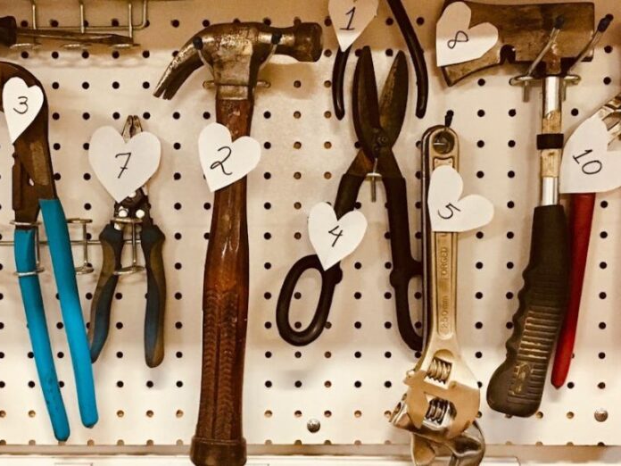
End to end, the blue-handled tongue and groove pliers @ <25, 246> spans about 12 inches.
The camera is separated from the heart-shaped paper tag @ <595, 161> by 30 inches.
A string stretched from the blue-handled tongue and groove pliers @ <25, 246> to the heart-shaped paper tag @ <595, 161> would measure 18 inches.
